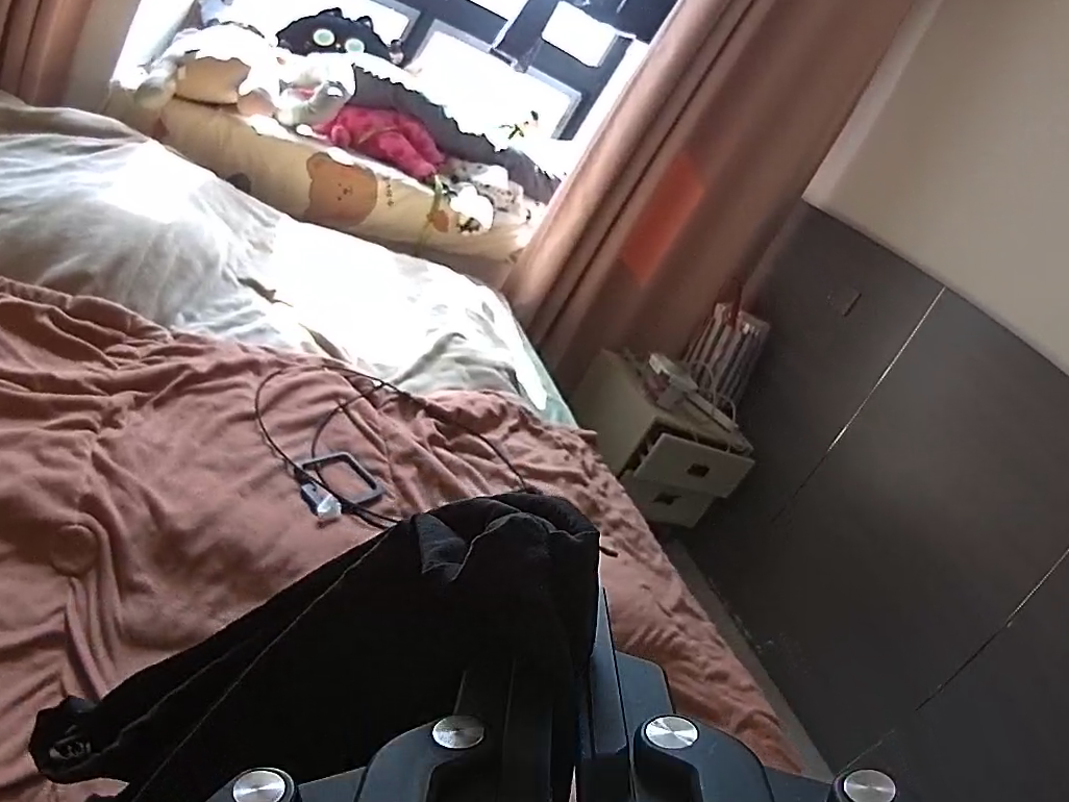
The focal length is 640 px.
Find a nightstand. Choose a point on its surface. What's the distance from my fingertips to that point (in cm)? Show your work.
Where the fingertips would meet: at (551, 602), depth ≈ 13.1 cm
Nightstand: at (675, 459), depth ≈ 164.4 cm
Forward = object depth − fingertip depth = 164.4 − 13.1 = 151.3 cm
Right of the fingertips ≈ 31.9 cm
Down from the fingertips ≈ 3.0 cm
Distance = √(forward² + right² + down²) = √(151.3² + 31.9² + 3.0²) = 154.7 cm
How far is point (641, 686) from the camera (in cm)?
9.1
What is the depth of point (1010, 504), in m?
1.211
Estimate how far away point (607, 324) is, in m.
1.721
